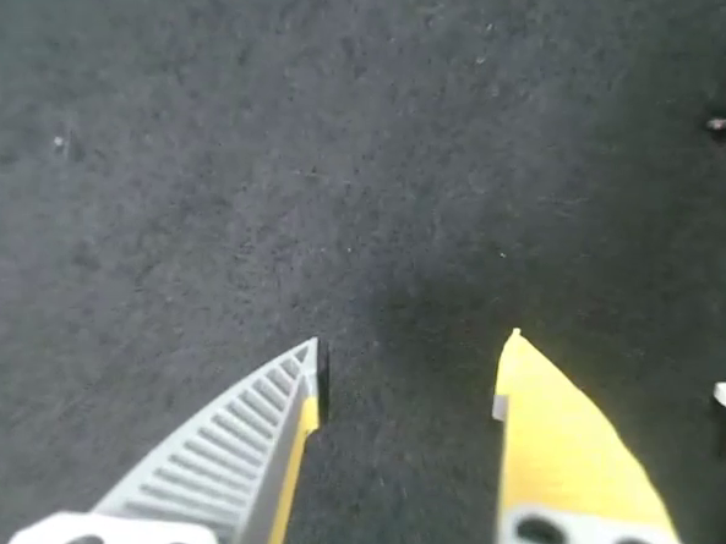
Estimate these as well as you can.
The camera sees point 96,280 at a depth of 14.4 cm.
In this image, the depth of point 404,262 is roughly 14.4 cm.
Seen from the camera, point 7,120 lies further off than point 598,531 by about 5.9 cm.
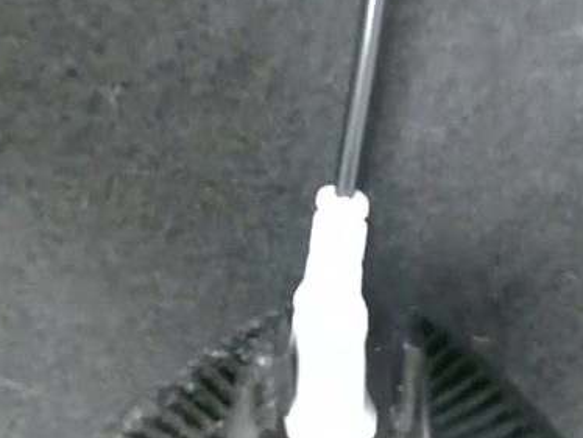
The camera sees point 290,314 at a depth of 12.3 cm.
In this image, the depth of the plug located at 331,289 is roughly 11.5 cm.
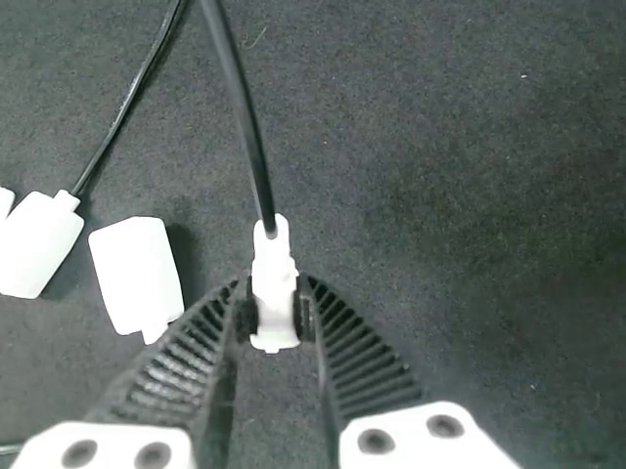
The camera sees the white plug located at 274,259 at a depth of 12.3 cm.
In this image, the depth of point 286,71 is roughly 21.1 cm.
